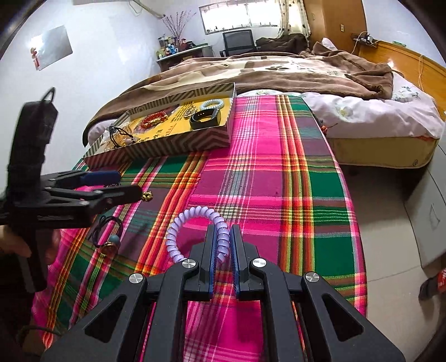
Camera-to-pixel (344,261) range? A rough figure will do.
It's about 104 mm away.
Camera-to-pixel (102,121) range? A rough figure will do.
It's about 631 mm away.
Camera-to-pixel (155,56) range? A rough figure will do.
It's about 1847 mm away.
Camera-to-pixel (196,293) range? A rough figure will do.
It's about 65 mm away.
